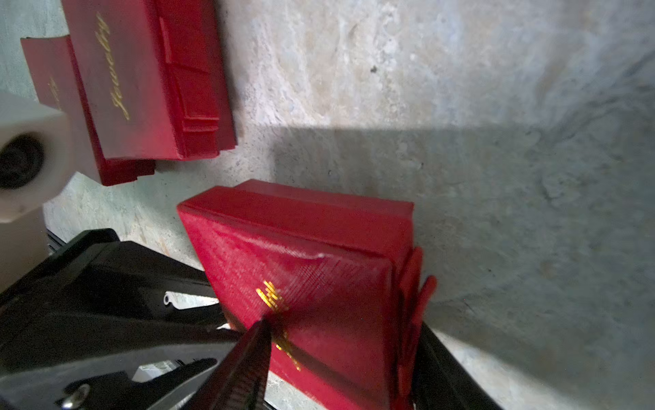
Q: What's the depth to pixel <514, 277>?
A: about 82 mm
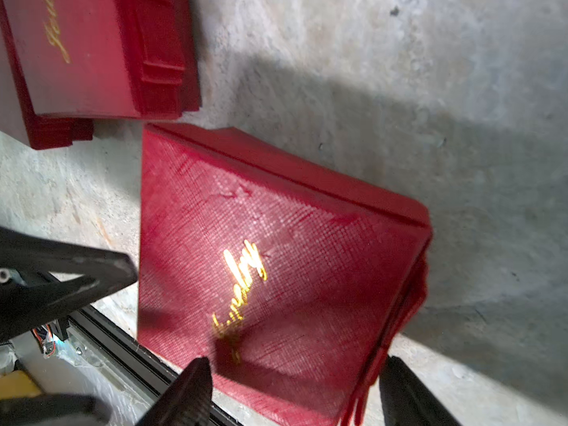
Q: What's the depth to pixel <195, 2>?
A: about 115 mm
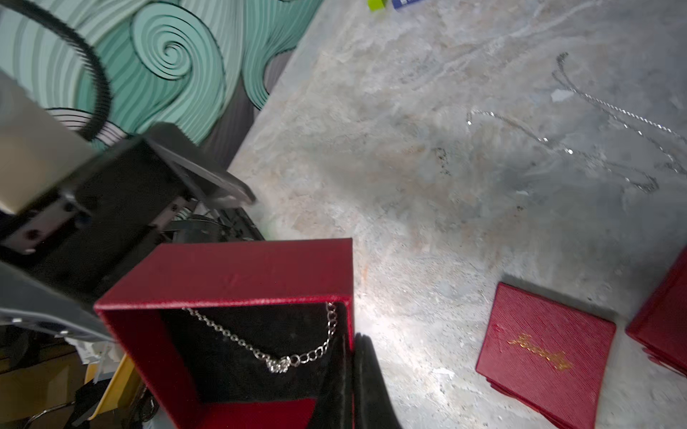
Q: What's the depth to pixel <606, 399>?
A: about 194 mm
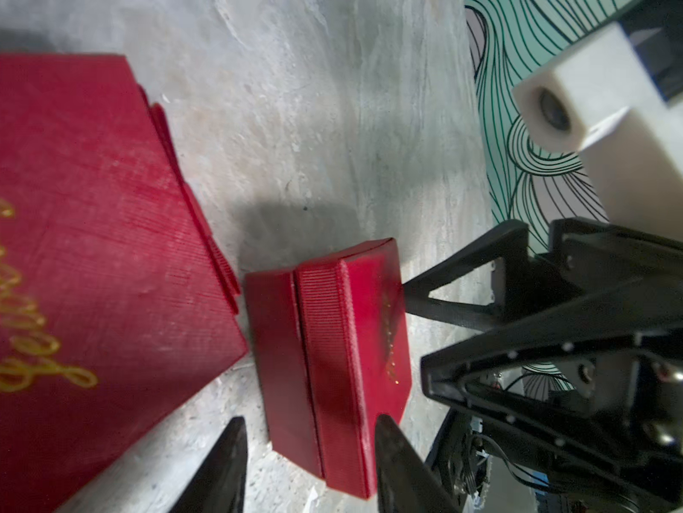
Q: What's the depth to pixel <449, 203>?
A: about 355 mm
